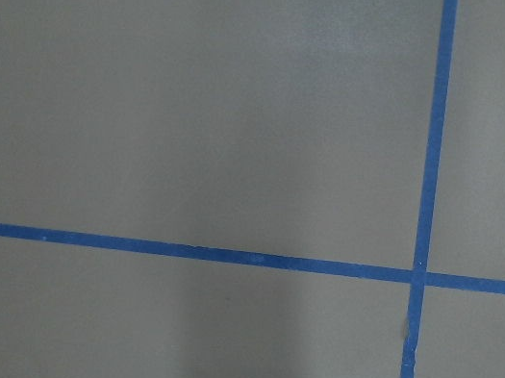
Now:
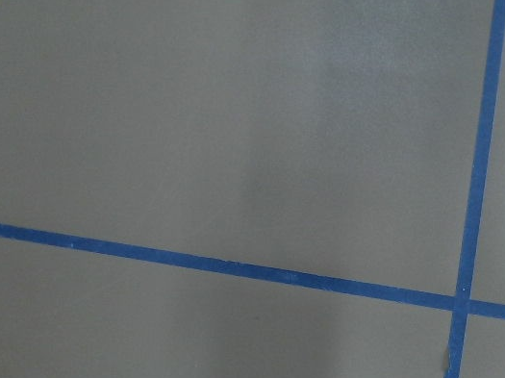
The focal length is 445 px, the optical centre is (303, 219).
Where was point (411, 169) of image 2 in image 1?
[368, 150]
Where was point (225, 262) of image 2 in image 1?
[194, 247]
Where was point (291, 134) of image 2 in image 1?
[251, 120]
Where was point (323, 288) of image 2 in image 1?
[289, 267]
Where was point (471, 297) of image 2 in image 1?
[428, 270]
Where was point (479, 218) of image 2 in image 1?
[434, 195]
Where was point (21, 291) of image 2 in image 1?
[0, 284]
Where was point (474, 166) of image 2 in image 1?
[429, 145]
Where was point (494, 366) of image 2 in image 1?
[450, 333]
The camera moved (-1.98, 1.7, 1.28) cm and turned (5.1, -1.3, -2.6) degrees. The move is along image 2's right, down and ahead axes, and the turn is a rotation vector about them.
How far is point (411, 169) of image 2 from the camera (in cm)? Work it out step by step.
Same point in image 1: (368, 150)
Lens distortion: small
With the camera's turn undone = (368, 150) rotated by (-5.1, 1.3, 2.6) degrees = (380, 193)
Disparity in x = 380 - 411 = -31 px
Pixels from centre = 380 - 303 = 77 px
Depth = (focal length * move right - pixels from centre * move ahead) / disparity = (445 * (-1.98) - 77 * 1.28) / (-31) = (-881.1 - 98.56) / (-31) = -979.66 / (-31) = 31.6 cm
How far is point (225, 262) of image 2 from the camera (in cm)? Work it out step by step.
Same point in image 1: (194, 247)
Lens distortion: small
With the camera's turn undone = (194, 247) rotated by (-5.1, 1.3, 2.6) degrees = (202, 282)
Disparity in x = 202 - 225 = -23 px
Pixels from centre = 202 - 303 = -101 px
Depth = (focal length * move right - pixels from centre * move ahead) / disparity = (445 * (-1.98) - (-101) * 1.28) / (-23) = (-881.1 - (-129.28)) / (-23) = -751.82 / (-23) = 32.7 cm
